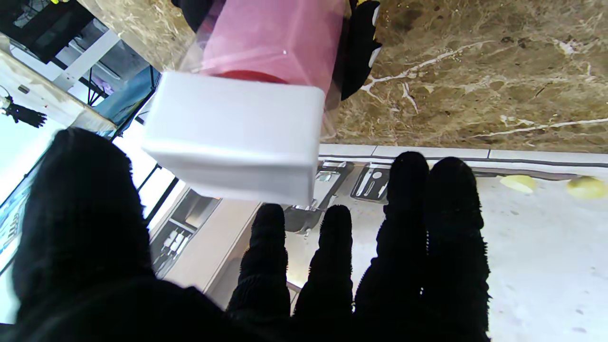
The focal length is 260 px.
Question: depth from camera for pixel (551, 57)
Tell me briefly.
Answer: The camera is 29.6 cm from pixel (551, 57).

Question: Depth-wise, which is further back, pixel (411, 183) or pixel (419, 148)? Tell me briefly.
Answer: Looks like pixel (419, 148).

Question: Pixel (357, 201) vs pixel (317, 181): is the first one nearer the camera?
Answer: Yes

